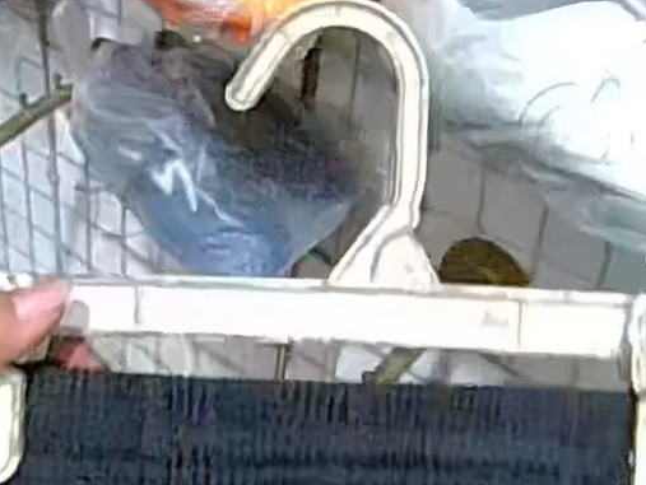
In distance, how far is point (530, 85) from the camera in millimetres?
417

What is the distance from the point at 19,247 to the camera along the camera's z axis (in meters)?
1.137

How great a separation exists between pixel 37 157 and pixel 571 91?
769 millimetres

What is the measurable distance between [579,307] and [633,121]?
5.75 inches

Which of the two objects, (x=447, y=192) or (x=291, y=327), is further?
(x=447, y=192)

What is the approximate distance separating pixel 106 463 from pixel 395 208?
111mm

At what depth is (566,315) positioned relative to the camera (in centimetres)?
28.3

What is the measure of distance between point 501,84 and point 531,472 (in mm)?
200

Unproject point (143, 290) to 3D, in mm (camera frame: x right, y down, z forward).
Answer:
(-54, 15, 292)

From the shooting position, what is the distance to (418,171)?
28.6 cm

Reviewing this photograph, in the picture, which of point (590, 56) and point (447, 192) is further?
point (447, 192)

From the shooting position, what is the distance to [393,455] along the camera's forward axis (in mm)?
277

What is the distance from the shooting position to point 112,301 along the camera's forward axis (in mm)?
292

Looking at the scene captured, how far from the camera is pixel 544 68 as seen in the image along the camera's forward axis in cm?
41.3

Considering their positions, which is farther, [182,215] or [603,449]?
[182,215]

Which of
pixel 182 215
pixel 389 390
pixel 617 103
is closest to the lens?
pixel 389 390

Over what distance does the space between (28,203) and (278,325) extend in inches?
34.50

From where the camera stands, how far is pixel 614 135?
40.2cm

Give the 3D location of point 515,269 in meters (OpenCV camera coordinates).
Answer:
(0.137, 0.019, 0.696)

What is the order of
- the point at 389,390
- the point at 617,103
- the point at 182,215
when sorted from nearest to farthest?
the point at 389,390
the point at 617,103
the point at 182,215

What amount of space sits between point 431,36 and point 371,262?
182mm

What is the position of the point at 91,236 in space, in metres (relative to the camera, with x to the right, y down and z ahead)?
(-0.248, -0.007, 1.031)

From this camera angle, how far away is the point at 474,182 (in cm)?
67.9
